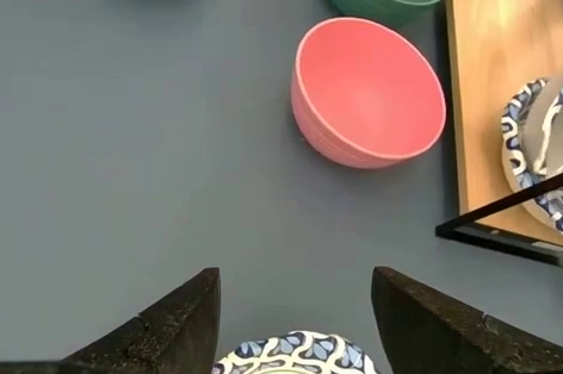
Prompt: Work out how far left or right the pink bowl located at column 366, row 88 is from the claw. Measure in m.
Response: right: 0.101 m

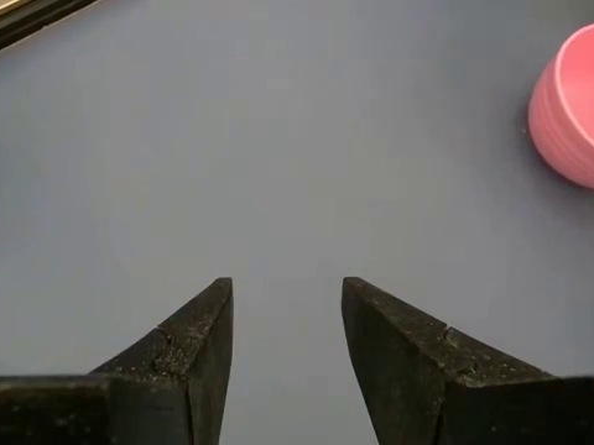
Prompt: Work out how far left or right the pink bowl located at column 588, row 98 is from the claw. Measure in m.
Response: right: 0.310 m

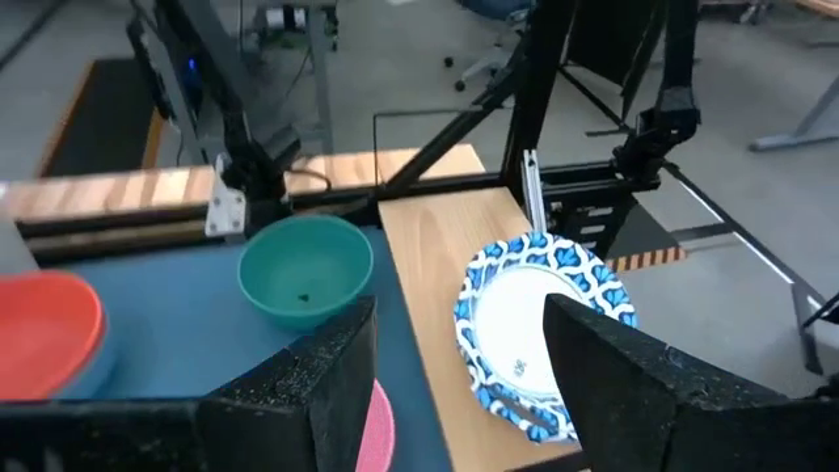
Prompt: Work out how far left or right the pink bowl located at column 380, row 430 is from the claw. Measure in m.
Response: left: 0.048 m

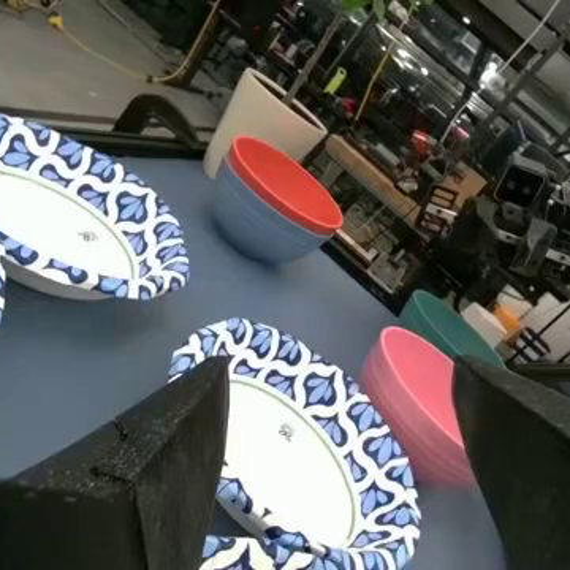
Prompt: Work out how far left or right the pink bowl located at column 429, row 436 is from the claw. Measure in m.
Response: right: 0.087 m

